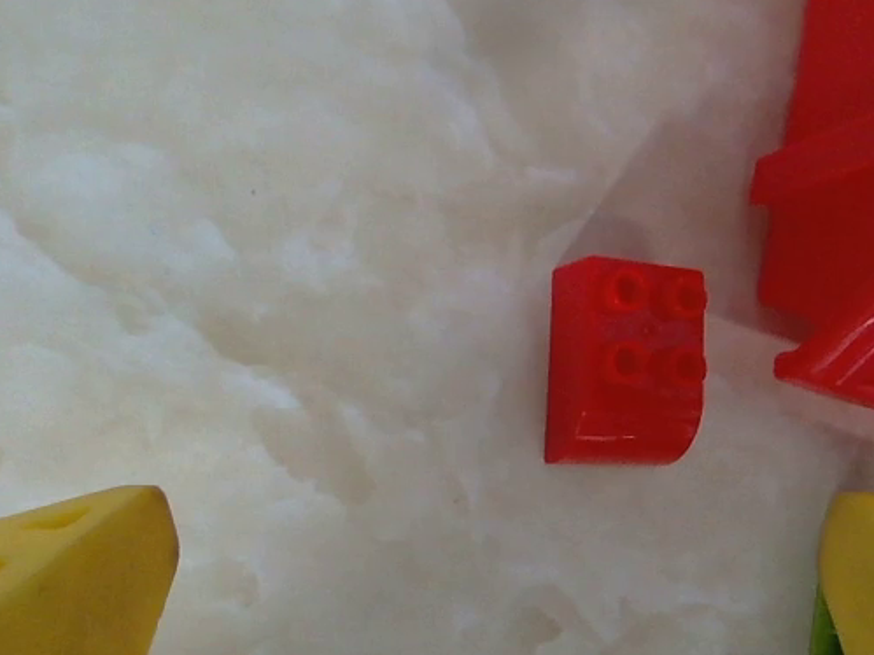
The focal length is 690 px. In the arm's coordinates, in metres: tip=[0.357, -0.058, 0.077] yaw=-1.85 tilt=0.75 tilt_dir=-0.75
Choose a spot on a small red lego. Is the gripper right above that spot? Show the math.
Small red lego: at (629, 359)
Where the gripper would land: (384, 481)
Error right in the image: about 0.049 m
Error up in the image: about 0.026 m
Image right, in the arm's axes = (cos(yaw), sin(yaw)) = (cos(-1.85), sin(-1.85)) = (-0.276, -0.961)
Image up, in the arm's axes = (-sin(yaw), cos(yaw)) = (0.961, -0.276)
Move = error right * image right + error up * image up = 0.049 * (-0.276, -0.961) + 0.026 * (0.961, -0.276) = (0.011, -0.054) m
Goal = tip + move = (0.357, -0.058) + (0.011, -0.054) = (0.368, -0.112) m
Length of the move = sqrt(0.011^2 + (-0.054)^2) = 0.055 m
Lined up (within 0.02 m)? 0.055 >= 0.02, so no
